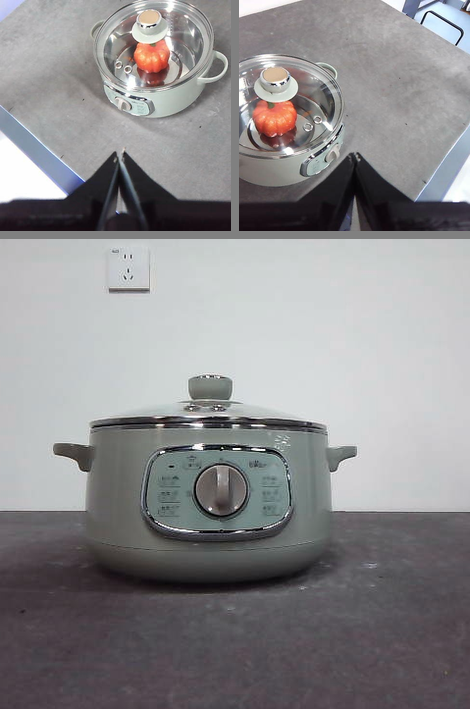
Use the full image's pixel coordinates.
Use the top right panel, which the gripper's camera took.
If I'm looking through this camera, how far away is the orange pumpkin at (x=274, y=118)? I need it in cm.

40.9 cm

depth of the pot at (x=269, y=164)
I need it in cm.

34.7 cm

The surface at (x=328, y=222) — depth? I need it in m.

0.064 m

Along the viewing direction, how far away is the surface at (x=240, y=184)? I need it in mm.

437 mm

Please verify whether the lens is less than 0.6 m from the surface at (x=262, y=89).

yes

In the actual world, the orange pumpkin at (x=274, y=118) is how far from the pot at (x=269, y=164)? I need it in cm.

9.5 cm

